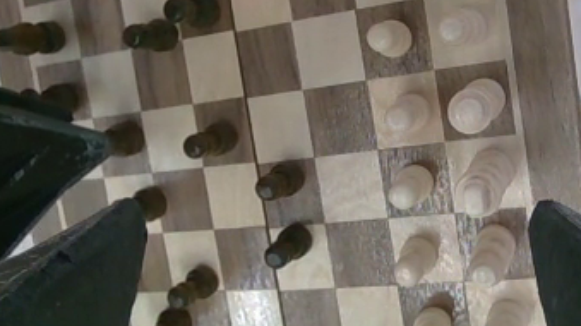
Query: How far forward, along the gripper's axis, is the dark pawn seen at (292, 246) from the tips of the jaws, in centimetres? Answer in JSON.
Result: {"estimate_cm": 6.9}
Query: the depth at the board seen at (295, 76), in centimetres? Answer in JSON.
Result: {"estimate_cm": 30.1}
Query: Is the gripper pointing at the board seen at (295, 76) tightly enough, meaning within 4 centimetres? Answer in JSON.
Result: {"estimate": false}
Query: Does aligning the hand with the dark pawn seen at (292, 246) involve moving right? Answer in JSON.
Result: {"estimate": false}
